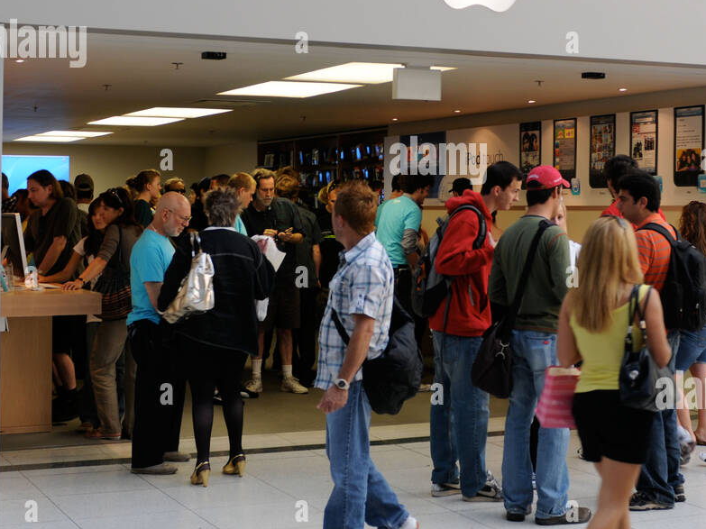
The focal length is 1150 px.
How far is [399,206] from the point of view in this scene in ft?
27.7

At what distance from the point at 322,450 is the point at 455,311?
1770 millimetres

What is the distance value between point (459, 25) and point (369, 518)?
289 centimetres

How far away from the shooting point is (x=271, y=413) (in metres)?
8.15

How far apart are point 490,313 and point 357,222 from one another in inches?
56.1

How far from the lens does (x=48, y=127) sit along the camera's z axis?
1427 centimetres

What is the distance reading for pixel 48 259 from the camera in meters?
8.11

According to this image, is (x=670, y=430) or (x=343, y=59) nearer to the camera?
(x=670, y=430)

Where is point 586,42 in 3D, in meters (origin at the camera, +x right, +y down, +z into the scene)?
(1.36, -1.29, 6.60)

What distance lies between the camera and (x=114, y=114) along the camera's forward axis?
39.9 feet

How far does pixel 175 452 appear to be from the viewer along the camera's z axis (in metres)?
6.71

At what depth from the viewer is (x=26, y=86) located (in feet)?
29.5

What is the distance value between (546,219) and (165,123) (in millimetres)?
8700

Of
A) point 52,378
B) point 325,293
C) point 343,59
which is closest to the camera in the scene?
point 343,59

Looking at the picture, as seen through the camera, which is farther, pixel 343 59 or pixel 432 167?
pixel 432 167

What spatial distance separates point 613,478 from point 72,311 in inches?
164

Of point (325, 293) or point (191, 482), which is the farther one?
point (325, 293)

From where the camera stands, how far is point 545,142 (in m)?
10.5

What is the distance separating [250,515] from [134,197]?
306 centimetres

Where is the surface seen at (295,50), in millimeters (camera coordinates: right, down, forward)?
(-310, -1145, 6163)

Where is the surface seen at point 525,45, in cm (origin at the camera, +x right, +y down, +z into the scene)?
(98, -125, 647)

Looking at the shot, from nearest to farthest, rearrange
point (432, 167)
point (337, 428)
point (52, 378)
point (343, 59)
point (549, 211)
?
point (337, 428) < point (549, 211) < point (343, 59) < point (52, 378) < point (432, 167)

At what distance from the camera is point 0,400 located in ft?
24.6
